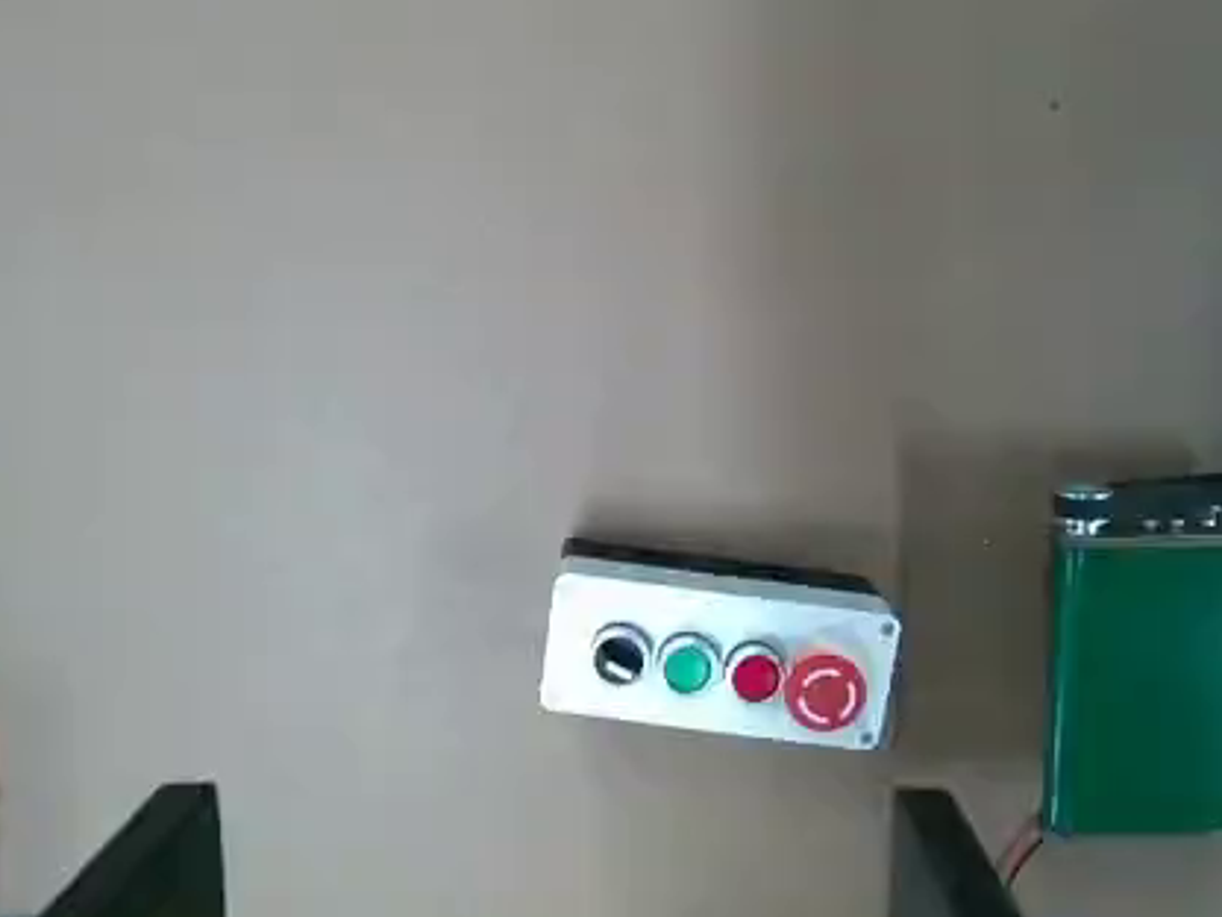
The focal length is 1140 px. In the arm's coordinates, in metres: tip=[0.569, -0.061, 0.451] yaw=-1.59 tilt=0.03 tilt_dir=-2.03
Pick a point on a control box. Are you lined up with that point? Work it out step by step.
Control box: pixel (662, 639)
Where the gripper would land: (598, 412)
Gap right in the picture ≈ 0.031 m
Gap up in the picture ≈ -0.103 m
Picture right, in the arm's axes = (cos(yaw), sin(yaw)) = (cos(-1.59), sin(-1.59)) = (-0.019, -1.000)
Picture up, in the arm's axes = (-sin(yaw), cos(yaw)) = (1.000, -0.019)
Move = gap right × picture right + gap up × picture up = 0.031 × (-0.019, -1.000) + (-0.103) × (1.000, -0.019) = (-0.104, -0.029) m
Target = tip + move = (0.569, -0.061) + (-0.104, -0.029) = (0.465, -0.090) m
Length of the move = √((-0.104)² + (-0.029)²) = 0.108 m
Lined up (within 0.02 m)? 0.108 ≥ 0.02, so no
